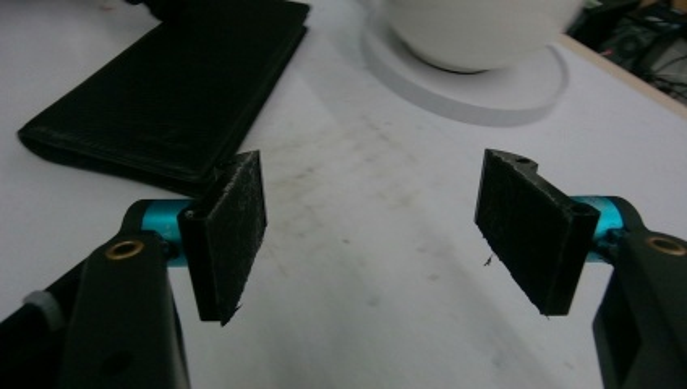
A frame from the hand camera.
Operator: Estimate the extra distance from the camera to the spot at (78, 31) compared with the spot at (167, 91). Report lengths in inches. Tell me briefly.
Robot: 1.9 inches behind.
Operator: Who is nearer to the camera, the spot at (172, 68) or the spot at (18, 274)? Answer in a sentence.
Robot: The spot at (18, 274) is the nearer one.
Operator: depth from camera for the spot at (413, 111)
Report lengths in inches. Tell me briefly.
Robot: Close to 9.5 inches.
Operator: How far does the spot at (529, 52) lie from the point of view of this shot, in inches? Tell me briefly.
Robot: Estimated at 9.2 inches.
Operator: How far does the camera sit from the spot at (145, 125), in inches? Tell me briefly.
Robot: Roughly 7.1 inches.
